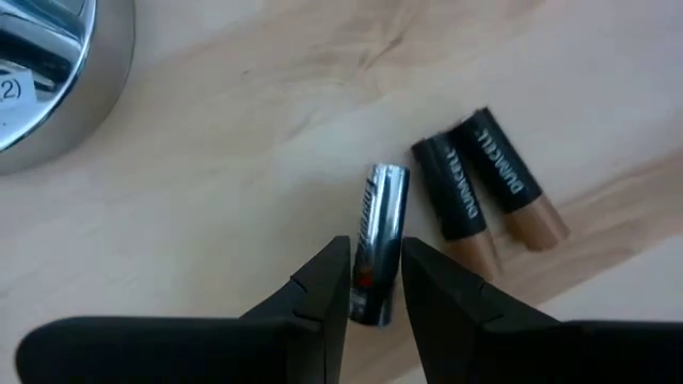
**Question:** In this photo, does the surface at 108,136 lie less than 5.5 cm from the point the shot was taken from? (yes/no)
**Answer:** No.

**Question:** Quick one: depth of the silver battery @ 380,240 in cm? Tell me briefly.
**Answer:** The silver battery @ 380,240 sits about 10.7 cm away.

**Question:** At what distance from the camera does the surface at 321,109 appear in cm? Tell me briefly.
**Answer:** The surface at 321,109 sits about 11.7 cm away.

